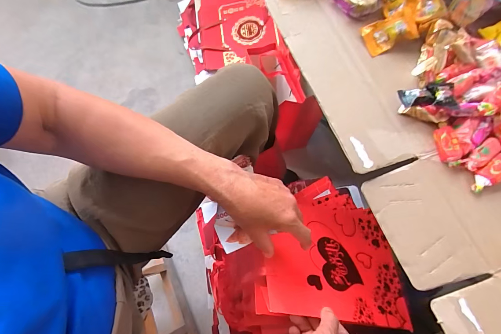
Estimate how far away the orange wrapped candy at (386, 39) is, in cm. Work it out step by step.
Opposite edges: (364, 45), (415, 22)
Actual size ≈ 7.6 cm
Apparent size = √((415 − 364)² + (45 − 22)²) = 56 px
Focal length ≈ 270 px
Depth = focal length × actual size / apparent size = 270 × 7.6 / 56 = 36.6 cm
